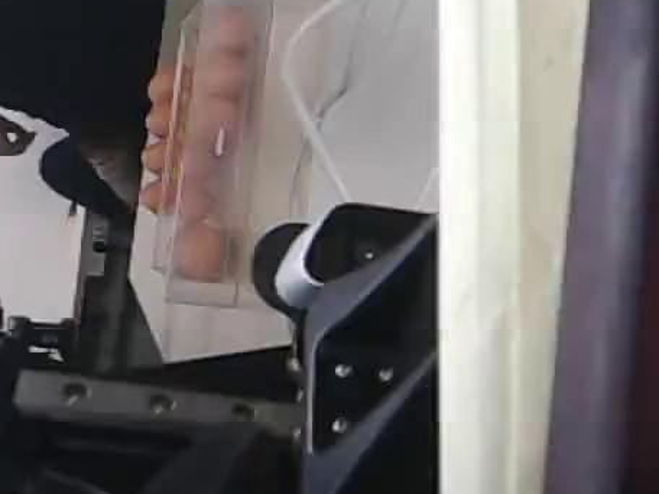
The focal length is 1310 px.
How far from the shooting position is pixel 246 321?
4.293ft

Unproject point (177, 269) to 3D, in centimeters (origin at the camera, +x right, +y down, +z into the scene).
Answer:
(-16.5, 2.4, 145.9)

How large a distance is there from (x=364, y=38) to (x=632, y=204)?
0.86m

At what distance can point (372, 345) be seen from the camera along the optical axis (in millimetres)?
247

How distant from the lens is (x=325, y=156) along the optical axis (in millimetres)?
1016

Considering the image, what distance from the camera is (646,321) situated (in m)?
0.10

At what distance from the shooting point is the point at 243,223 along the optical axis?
4.557 feet

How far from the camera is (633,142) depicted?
97 millimetres

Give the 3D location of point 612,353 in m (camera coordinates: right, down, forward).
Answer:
(0.021, 0.008, 0.097)

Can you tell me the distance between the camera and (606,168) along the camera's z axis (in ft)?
0.32

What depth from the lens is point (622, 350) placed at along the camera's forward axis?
9.7 centimetres

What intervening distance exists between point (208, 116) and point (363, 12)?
0.50 m

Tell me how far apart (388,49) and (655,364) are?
79.9 centimetres

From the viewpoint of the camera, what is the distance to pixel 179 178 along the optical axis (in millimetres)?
1456

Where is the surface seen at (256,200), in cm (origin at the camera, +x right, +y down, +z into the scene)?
(-7.2, -4.7, 132.2)
